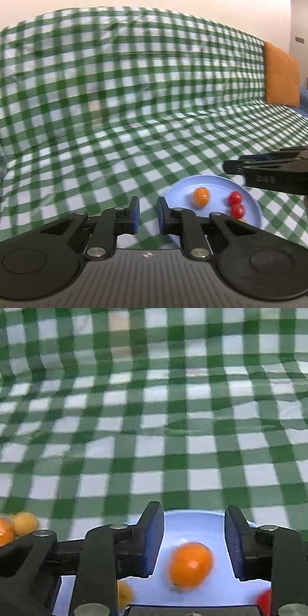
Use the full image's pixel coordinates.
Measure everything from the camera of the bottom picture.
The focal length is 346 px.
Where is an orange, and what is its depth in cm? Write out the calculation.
Position in the image: (191, 565)
Endpoints: (168, 566), (213, 566)
Apparent size = 213 - 168 = 45 px
Actual size: about 3.6 cm
Distance from the camera = focal length * actual size / apparent size = 346 * 3.6 / 45 = 27.7 cm
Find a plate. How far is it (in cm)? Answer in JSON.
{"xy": [193, 519], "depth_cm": 30.5}
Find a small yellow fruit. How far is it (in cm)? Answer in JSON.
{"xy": [24, 522], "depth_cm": 31.0}
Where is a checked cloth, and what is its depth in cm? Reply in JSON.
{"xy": [244, 380], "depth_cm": 52.0}
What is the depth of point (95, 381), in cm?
55.0
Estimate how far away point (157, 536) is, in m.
0.117
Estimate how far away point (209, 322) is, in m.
0.544
